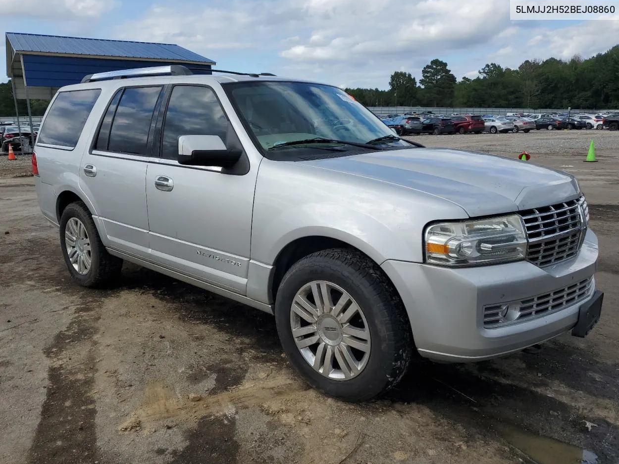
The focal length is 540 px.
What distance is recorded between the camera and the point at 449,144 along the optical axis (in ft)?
90.6

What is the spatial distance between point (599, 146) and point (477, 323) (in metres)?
26.3

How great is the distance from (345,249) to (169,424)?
4.35 ft

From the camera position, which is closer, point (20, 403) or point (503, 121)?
point (20, 403)

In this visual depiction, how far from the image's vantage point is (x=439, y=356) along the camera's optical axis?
2.71 meters

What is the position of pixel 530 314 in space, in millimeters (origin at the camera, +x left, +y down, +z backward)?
(-1101, 412, -2718)

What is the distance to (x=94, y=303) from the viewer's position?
4780 millimetres

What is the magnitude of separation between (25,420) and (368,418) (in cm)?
186

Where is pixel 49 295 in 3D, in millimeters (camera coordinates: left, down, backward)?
(2390, 585, -5006)

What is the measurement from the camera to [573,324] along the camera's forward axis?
290 cm

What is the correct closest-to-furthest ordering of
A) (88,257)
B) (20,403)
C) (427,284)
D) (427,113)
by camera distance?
(427,284)
(20,403)
(88,257)
(427,113)

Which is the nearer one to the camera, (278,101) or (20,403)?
(20,403)

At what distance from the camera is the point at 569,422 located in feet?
9.47

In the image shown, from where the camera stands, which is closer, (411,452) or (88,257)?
(411,452)

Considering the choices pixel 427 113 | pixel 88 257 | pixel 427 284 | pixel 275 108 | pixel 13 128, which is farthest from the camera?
pixel 427 113

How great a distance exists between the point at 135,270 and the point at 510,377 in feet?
13.1

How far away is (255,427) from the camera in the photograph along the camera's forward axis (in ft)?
9.34

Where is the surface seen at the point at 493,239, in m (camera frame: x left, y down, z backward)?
(-0.89, 0.03, -2.62)

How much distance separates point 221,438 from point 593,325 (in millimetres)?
2109

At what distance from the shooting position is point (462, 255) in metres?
2.57

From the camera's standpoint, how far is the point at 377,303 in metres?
2.74

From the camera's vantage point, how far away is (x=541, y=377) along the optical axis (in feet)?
11.1

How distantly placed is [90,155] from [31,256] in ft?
7.92
